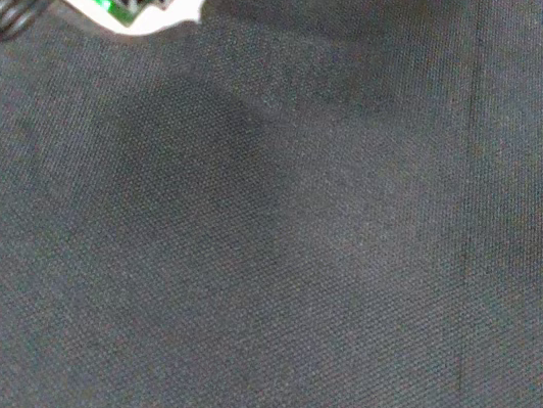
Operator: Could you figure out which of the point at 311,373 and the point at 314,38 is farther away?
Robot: point at 314,38
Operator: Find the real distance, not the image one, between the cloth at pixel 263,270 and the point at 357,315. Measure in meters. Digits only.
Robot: 0.020
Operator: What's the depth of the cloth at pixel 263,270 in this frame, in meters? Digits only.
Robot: 0.121
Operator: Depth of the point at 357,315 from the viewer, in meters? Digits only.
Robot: 0.120
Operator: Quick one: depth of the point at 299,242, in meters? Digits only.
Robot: 0.124
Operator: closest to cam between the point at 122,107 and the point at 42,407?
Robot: point at 42,407
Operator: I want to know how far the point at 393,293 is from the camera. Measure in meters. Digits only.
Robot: 0.123
